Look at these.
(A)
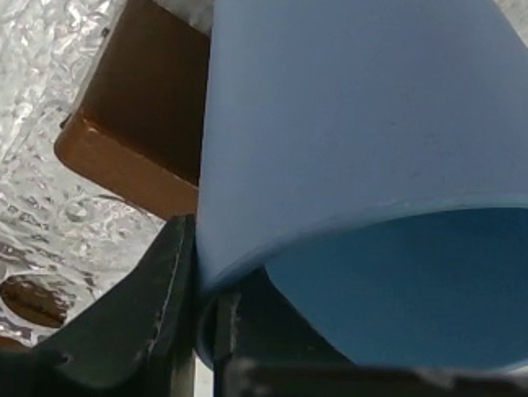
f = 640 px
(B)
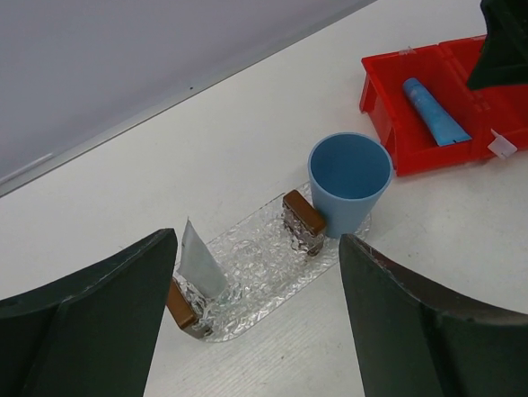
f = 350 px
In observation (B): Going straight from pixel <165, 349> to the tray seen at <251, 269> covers 14cm.
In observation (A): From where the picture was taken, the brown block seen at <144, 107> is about 18cm away.
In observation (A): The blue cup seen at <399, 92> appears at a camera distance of 11cm.
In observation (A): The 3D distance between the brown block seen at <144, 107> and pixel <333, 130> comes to 9cm.
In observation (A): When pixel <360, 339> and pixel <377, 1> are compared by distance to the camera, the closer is pixel <377, 1>.
